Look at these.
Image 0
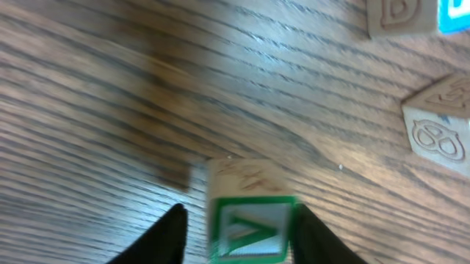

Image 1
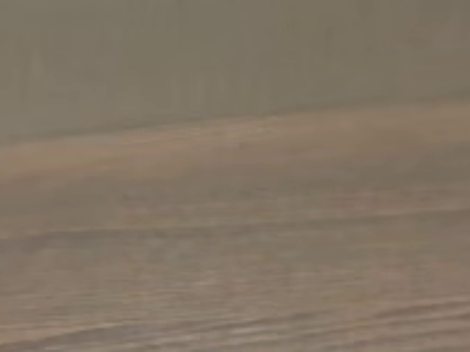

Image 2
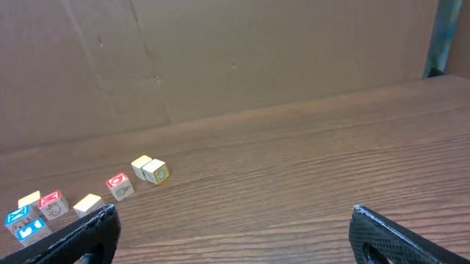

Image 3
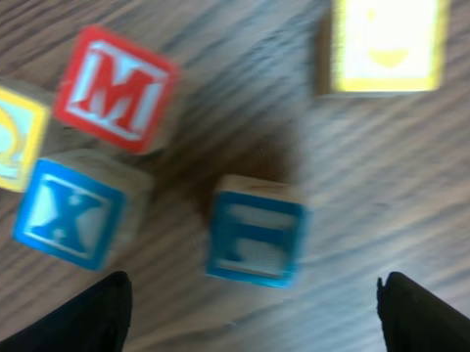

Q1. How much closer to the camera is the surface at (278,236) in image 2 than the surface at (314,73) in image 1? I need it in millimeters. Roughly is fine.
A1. 349 mm

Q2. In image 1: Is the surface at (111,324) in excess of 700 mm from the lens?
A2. No

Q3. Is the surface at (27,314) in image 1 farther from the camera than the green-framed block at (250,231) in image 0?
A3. Yes

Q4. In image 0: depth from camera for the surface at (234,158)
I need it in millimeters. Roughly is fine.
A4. 109 mm

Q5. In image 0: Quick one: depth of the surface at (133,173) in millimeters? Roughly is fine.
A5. 104 mm

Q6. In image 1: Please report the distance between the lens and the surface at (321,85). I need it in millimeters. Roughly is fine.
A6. 638 mm

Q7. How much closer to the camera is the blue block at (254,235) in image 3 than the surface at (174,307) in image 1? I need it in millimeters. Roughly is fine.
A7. 319 mm

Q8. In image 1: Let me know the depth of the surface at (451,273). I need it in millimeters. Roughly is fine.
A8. 437 mm

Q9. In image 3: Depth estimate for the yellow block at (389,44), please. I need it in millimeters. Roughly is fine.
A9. 92 mm

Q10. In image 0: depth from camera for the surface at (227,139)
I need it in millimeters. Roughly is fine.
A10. 106 mm

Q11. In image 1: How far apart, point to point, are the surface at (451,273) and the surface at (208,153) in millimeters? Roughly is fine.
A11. 211 mm

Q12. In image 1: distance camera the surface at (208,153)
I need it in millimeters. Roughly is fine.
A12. 585 mm

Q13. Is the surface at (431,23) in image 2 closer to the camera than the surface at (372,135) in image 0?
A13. No

